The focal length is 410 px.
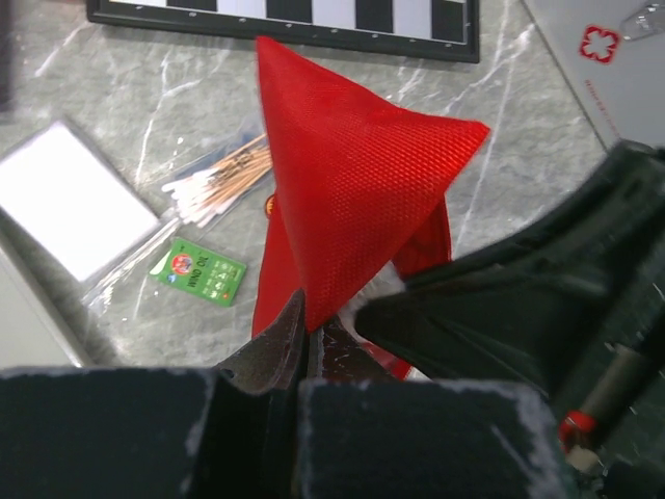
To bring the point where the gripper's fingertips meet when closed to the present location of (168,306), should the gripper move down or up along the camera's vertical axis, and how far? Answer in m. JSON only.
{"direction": "down", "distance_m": 0.024}

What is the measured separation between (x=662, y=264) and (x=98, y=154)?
320 millimetres

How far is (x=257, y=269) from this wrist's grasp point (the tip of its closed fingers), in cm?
19.5

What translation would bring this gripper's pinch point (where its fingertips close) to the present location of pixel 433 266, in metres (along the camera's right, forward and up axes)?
(0.047, 0.014, 0.012)

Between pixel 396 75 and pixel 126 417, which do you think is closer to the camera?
pixel 126 417

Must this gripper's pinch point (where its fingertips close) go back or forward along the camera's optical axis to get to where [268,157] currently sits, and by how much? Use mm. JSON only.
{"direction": "forward", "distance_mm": 171}

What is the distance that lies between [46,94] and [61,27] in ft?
0.159

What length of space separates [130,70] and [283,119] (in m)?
0.243

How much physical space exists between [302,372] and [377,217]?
1.51 inches

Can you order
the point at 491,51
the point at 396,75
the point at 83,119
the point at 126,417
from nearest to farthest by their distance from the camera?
the point at 126,417
the point at 83,119
the point at 396,75
the point at 491,51

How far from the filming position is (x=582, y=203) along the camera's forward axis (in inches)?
5.41

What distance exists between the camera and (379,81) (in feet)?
1.182

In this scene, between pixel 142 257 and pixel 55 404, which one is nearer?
pixel 55 404

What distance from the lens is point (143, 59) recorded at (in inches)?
11.88

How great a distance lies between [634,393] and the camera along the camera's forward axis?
122 millimetres

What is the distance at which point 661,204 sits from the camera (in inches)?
4.09

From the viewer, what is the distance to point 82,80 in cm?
29.0

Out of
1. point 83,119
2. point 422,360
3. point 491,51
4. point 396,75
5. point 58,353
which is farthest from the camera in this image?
point 491,51

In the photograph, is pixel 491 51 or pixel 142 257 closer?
pixel 142 257

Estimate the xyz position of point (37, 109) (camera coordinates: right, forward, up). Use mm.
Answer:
(-206, 283, 100)

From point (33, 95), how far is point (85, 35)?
0.184ft

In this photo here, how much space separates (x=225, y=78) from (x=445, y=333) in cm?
26.7

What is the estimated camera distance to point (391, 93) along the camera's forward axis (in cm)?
36.4

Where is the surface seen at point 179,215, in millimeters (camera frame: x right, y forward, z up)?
(-118, 314, 28)

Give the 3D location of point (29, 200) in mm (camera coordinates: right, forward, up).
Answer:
(-198, 264, 34)

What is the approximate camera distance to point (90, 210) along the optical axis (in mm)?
275

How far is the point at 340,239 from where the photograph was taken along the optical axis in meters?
0.098
